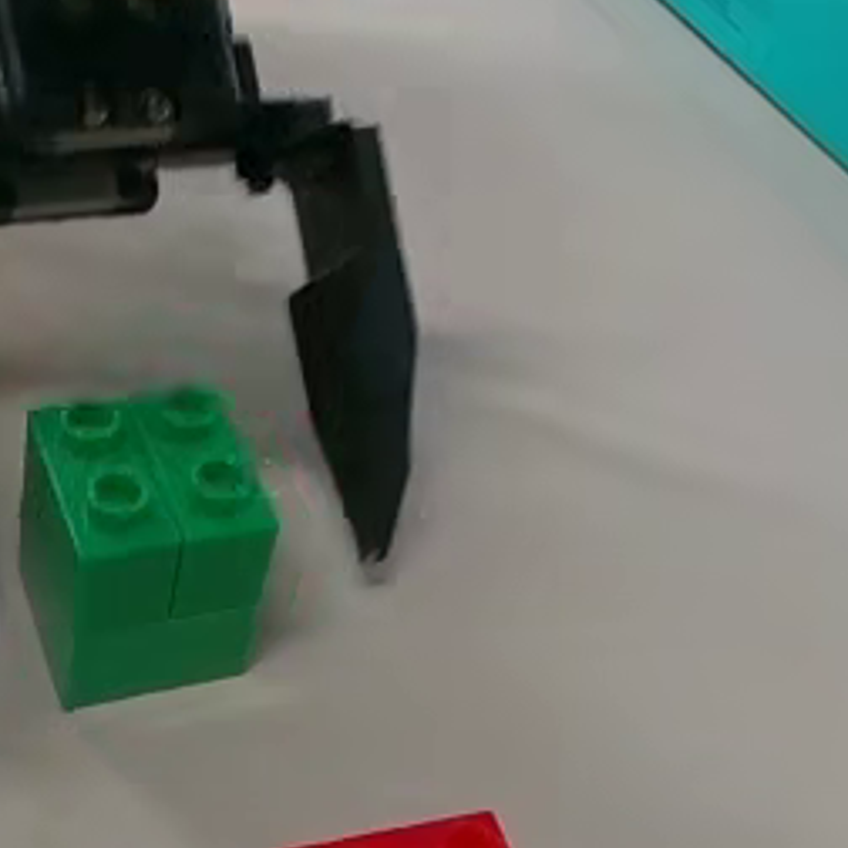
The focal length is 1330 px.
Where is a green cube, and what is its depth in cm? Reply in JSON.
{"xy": [146, 499], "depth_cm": 19.4}
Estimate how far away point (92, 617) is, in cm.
19.8
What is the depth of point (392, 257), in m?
0.230
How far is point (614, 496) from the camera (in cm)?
27.0
